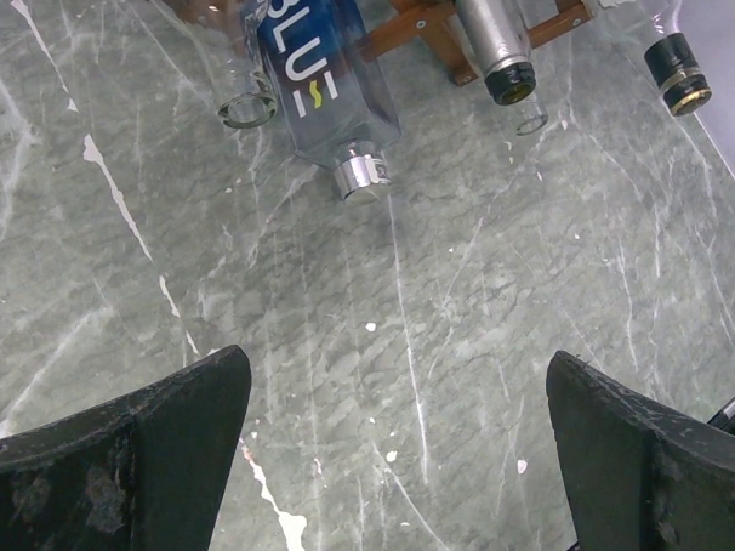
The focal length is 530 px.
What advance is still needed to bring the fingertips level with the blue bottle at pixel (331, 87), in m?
0.225 m
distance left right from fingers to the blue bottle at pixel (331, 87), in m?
0.050 m left
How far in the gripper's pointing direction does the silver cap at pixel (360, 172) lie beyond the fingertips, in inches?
7.6 in
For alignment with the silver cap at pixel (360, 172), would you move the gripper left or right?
Left
